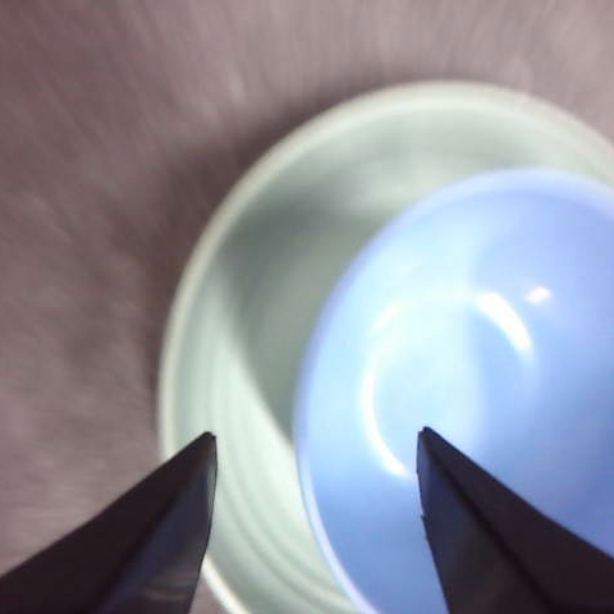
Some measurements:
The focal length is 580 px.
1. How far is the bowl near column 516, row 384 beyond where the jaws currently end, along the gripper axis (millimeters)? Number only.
98
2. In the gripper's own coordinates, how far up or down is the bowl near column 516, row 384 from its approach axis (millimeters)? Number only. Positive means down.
37
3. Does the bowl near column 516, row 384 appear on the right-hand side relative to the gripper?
yes
